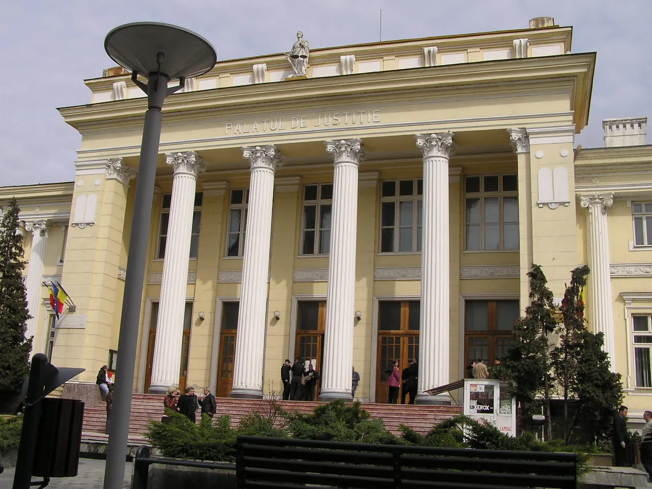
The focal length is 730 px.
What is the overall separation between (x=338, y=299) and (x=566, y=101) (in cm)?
895

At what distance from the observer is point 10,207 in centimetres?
3119

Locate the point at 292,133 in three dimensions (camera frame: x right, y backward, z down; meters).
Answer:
(-1.11, -24.22, -3.68)

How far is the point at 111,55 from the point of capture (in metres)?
7.45

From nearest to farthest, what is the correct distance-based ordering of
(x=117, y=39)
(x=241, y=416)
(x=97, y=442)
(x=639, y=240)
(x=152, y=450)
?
1. (x=117, y=39)
2. (x=152, y=450)
3. (x=97, y=442)
4. (x=241, y=416)
5. (x=639, y=240)

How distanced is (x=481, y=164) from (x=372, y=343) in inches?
283

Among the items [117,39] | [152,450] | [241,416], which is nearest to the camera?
[117,39]

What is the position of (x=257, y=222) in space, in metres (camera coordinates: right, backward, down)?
(-2.22, -23.69, -0.70)

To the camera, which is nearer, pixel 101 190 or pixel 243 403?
pixel 243 403

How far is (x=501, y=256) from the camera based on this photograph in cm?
2431

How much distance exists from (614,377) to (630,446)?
1.65m

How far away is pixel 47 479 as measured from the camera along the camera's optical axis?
199 inches

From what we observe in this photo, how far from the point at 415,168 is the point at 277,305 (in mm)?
6996

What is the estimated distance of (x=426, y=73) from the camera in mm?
22703

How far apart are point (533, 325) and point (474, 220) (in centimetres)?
751

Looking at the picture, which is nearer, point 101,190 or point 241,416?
point 241,416

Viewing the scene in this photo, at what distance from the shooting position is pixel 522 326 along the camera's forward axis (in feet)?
60.0

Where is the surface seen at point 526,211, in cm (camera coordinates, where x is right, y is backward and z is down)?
(585, -2130, -96)

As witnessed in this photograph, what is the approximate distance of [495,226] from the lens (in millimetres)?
24828

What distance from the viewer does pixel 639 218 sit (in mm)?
24812

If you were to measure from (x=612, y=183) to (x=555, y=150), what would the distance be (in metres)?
4.72

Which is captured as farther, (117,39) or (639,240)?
(639,240)

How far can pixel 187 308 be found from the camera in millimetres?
28359
